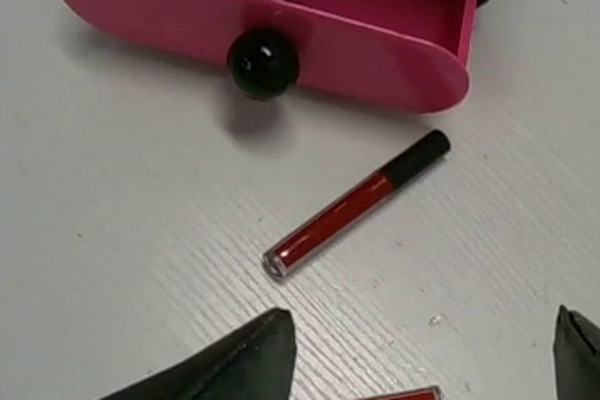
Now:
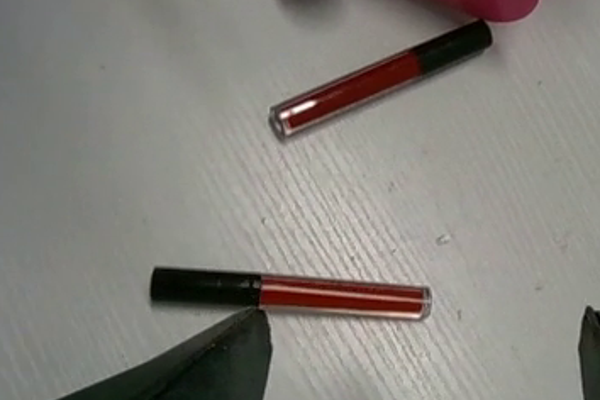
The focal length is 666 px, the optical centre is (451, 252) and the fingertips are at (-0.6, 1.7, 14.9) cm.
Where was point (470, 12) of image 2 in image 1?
[409, 109]
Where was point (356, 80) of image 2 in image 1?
[336, 208]
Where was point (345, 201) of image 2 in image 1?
[336, 307]
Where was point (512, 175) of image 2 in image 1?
[483, 245]
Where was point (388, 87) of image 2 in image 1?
[367, 208]
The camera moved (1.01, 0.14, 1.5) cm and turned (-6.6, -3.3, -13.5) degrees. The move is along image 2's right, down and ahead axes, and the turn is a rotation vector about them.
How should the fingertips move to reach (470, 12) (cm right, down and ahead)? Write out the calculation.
Match in image 1: (409, 109)
Lens distortion: small
Without the rotation = (409, 109) rotated by (6.6, 3.3, 13.5) degrees = (491, 26)
Parallax in x = 491 - 470 = 21 px
Pixels from centre = 491 - 451 = 40 px
Depth = (focal length * move right - pixels from centre * move ahead) / parallax = (666 * 1.01 - 40 * 1.5) / 21 = (672.66 - 60) / 21 = 612.66 / 21 = 29.2 cm
Right of the camera = (x - centre x) * depth / focal length = (470 - 451) * 29.2 / 666 = 0.8 cm
Down from the camera = (y - centre y) * depth / focal length = (12 - 252) * 29.2 / 666 = -10.5 cm
Offset = (right, down, depth) - fingertips = (0.8, -10.5, 29.2) - (-0.6, 1.7, 14.9) = (1.4, -12.2, 14.3) cm
Between the fingers? no
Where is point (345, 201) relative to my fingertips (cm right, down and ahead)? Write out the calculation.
Match in image 1: (336, 307)
Lens distortion: small
Without the rotation = (336, 307) rotated by (6.6, 3.3, 13.5) degrees = (374, 207)
Parallax in x = 374 - 345 = 29 px
Pixels from centre = 374 - 451 = -77 px
Depth = (focal length * move right - pixels from centre * move ahead) / parallax = (666 * 1.01 - (-77) * 1.5) / 29 = (672.66 - (-115.5)) / 29 = 788.16 / 29 = 27.2 cm
Right of the camera = (x - centre x) * depth / focal length = (345 - 451) * 27.2 / 666 = -4.3 cm
Down from the camera = (y - centre y) * depth / focal length = (201 - 252) * 27.2 / 666 = -2.1 cm
Offset = (right, down, depth) - fingertips = (-4.3, -2.1, 27.2) - (-0.6, 1.7, 14.9) = (-3.7, -3.8, 12.3) cm
Between the fingers? no
